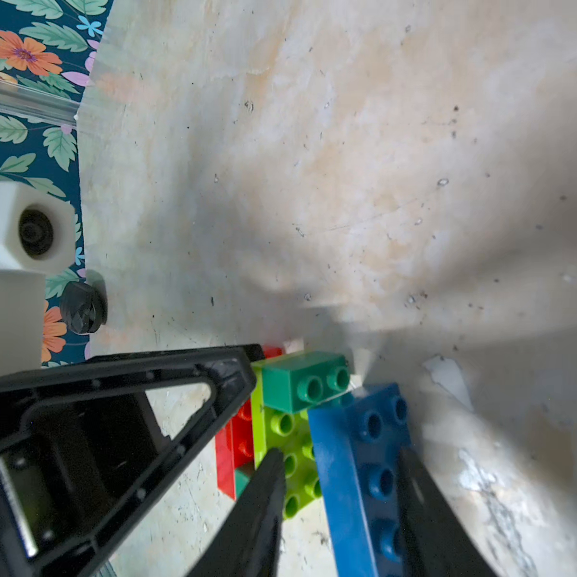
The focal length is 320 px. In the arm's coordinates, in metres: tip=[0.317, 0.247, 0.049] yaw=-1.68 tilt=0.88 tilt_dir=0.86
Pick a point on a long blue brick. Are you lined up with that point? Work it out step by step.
Long blue brick: at (358, 464)
Spot straight below the gripper: (348, 456)
Gap right in the image ≈ 0.003 m
Gap up in the image ≈ -0.002 m
Image right, in the arm's axes = (cos(yaw), sin(yaw)) = (cos(-1.68), sin(-1.68)) = (-0.109, -0.994)
Image up, in the arm's axes = (-sin(yaw), cos(yaw)) = (0.994, -0.109)
Move = gap right · image right + gap up · image up = 0.003 · (-0.109, -0.994) + (-0.002) · (0.994, -0.109) = (-0.002, -0.003) m
Target = tip + move = (0.317, 0.247) + (-0.002, -0.003) = (0.315, 0.244) m
Length of the move = √((-0.002)² + (-0.003)²) = 0.004 m
Lined up (within 0.02 m)? 0.004 < 0.02, so yes
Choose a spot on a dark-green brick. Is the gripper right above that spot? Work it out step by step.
Dark-green brick: at (303, 382)
Spot straight below the gripper: (348, 456)
Gap right in the image ≈ -0.026 m
Gap up in the image ≈ 0.015 m
Image right, in the arm's axes = (cos(yaw), sin(yaw)) = (cos(-1.68), sin(-1.68)) = (-0.109, -0.994)
Image up, in the arm's axes = (-sin(yaw), cos(yaw)) = (0.994, -0.109)
Move = gap right · image right + gap up · image up = -0.026 · (-0.109, -0.994) + 0.015 · (0.994, -0.109) = (0.018, 0.024) m
Target = tip + move = (0.317, 0.247) + (0.018, 0.024) = (0.335, 0.271) m
Length of the move = √(0.018² + 0.024²) = 0.030 m
Lined up (within 0.02 m)? 0.030 ≥ 0.02, so no
